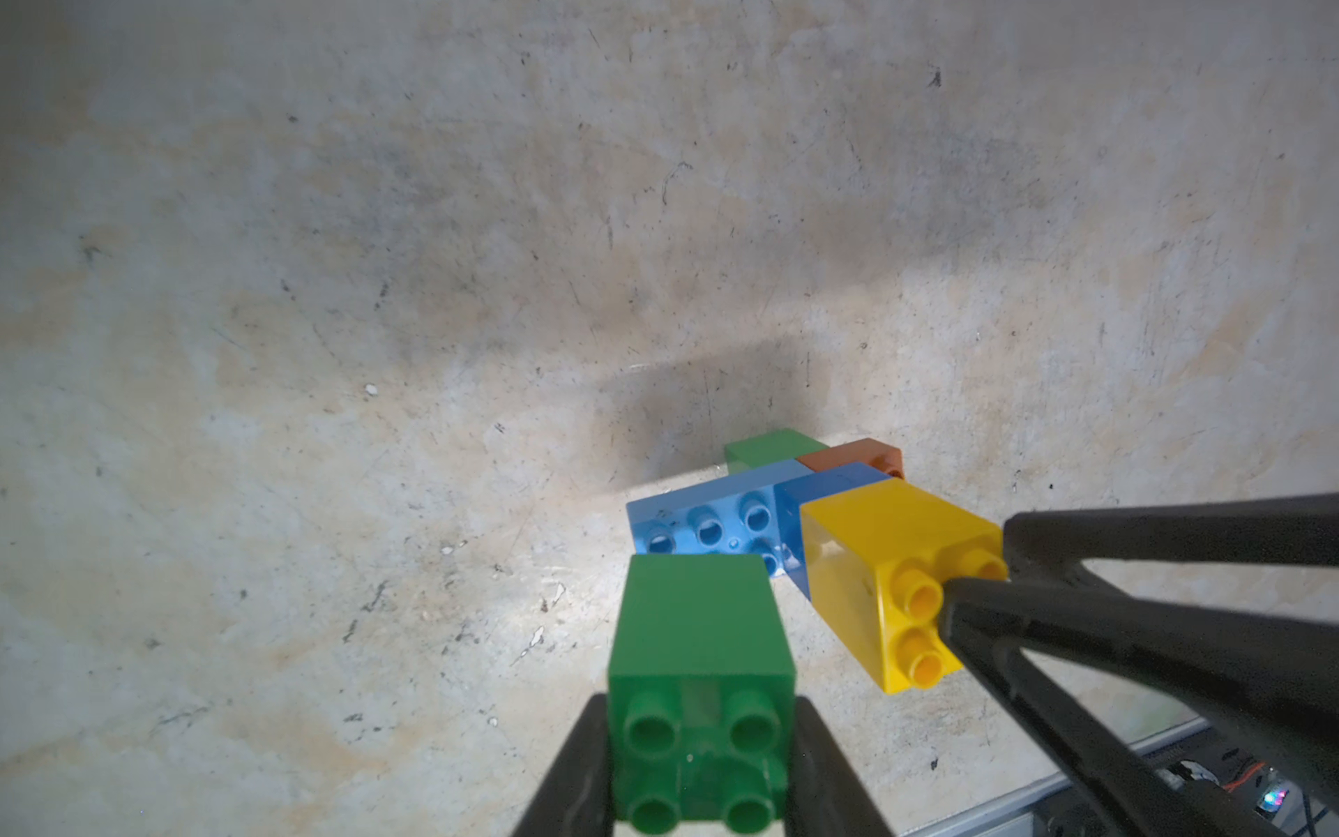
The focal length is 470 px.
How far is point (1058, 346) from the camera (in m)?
0.236
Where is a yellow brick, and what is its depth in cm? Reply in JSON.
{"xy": [890, 538], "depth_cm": 10.6}
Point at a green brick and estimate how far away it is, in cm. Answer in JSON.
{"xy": [699, 660], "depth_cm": 7.0}
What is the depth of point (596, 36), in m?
0.164
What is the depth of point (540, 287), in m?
0.176
